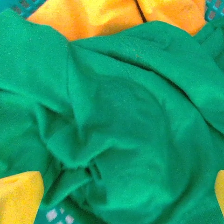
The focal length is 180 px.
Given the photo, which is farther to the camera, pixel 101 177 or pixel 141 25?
pixel 141 25

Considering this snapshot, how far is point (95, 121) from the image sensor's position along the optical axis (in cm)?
12.8

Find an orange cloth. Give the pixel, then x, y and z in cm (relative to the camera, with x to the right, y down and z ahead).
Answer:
(93, 16), at (-1.3, -6.9, 13.3)

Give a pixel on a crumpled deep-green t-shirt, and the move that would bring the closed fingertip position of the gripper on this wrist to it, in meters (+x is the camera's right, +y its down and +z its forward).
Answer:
[130, 125], offset (0.004, -0.025, 0.031)

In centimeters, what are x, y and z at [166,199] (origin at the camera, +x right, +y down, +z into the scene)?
(3.6, 5.8, 11.8)

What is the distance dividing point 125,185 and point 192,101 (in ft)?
0.247

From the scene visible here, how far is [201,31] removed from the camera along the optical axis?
0.160 meters

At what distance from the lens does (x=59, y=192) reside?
13.2cm

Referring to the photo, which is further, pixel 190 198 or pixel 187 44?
pixel 187 44

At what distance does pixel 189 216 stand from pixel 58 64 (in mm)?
134

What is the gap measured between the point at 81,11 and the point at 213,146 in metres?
0.135

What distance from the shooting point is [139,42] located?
0.430 feet

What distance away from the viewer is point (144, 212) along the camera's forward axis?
121mm

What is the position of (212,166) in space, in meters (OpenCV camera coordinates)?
(0.069, 0.037, 0.118)

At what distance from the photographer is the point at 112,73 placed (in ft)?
0.428

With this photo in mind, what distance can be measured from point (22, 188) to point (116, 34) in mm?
117

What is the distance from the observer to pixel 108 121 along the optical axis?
0.126 meters

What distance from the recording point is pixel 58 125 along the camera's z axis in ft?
0.438
